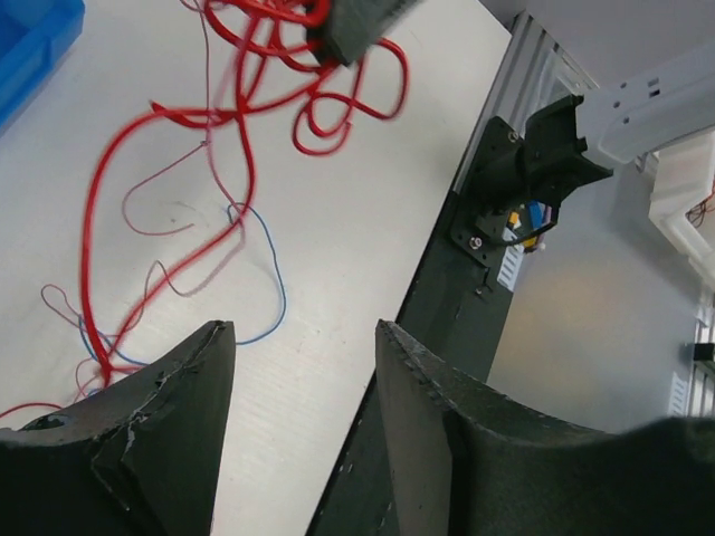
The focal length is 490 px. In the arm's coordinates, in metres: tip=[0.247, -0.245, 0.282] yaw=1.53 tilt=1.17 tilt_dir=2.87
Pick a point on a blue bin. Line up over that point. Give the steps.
Blue bin: at (1, 73)
Going straight down, the gripper lands at: (148, 361)
Offset right in the image ≈ -0.119 m
Offset up in the image ≈ 0.183 m
Image right, in the arm's axes = (cos(yaw), sin(yaw)) = (cos(1.53), sin(1.53)) = (0.041, 0.999)
Image up, in the arm's axes = (-sin(yaw), cos(yaw)) = (-0.999, 0.041)
Move = offset right * image right + offset up * image up = -0.119 * (0.041, 0.999) + 0.183 * (-0.999, 0.041) = (-0.188, -0.111) m
Goal = tip + move = (0.247, -0.245) + (-0.188, -0.111) = (0.059, -0.356) m
Distance to move = sqrt((-0.188)^2 + (-0.111)^2) = 0.218 m
Lined up before the move (within 0.02 m)? 0.218 >= 0.02, so no
